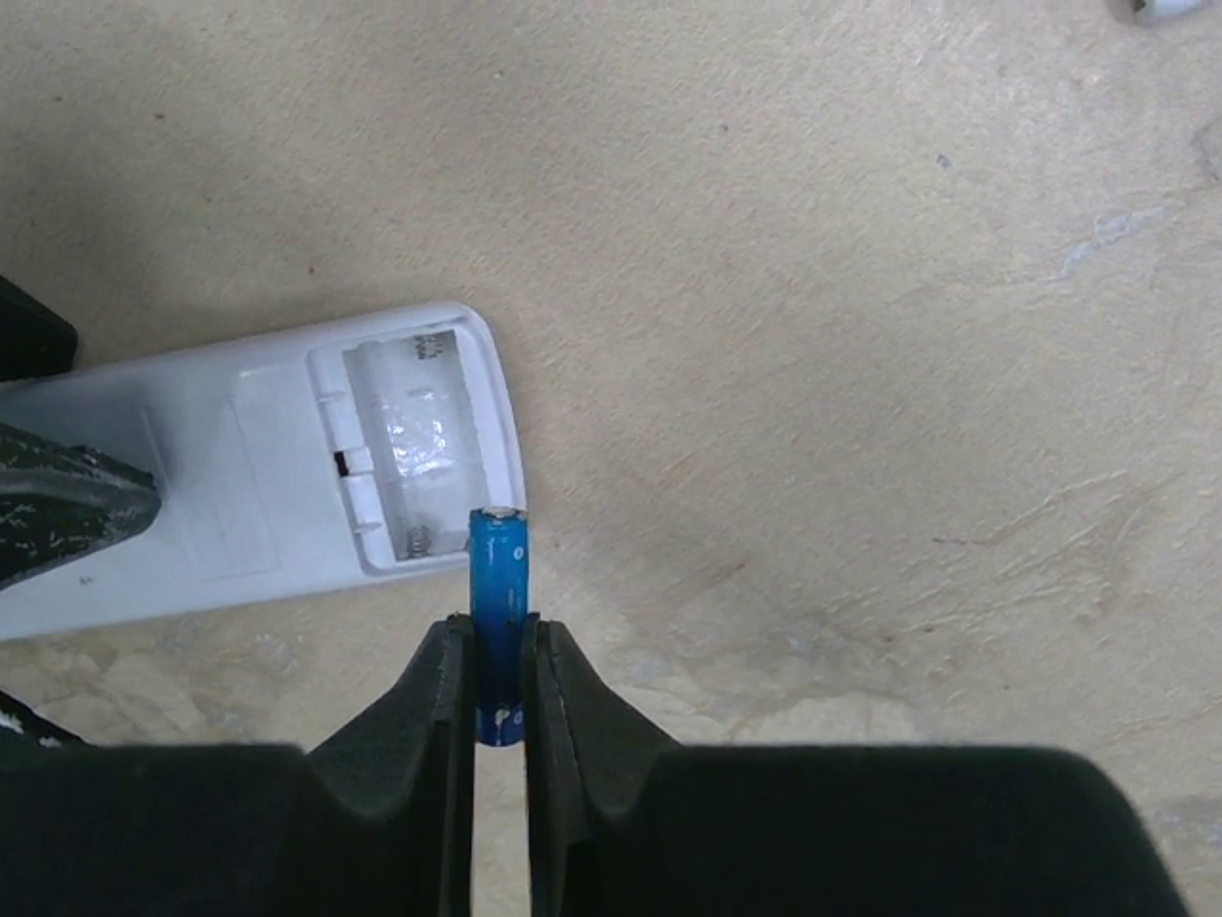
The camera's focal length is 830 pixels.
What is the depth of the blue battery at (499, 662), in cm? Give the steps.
Real span ≈ 3.8 cm
Edge pixels: (499, 509), (499, 746)
Span in the image = 746 - 509 = 237 px
Depth = focal length * real span / span in the image = 830 * 3.8 / 237 = 13.3 cm
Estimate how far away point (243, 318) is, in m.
0.17
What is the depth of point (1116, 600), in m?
0.19
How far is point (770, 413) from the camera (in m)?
0.17
